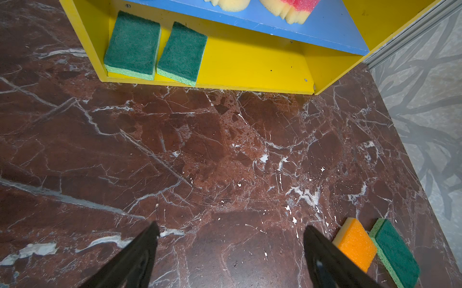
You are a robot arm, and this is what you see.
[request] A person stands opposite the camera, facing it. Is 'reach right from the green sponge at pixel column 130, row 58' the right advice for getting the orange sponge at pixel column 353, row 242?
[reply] no
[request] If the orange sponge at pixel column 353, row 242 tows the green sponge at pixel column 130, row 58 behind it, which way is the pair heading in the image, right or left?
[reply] right
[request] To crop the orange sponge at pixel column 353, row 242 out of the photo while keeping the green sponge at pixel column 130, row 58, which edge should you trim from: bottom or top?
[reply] bottom
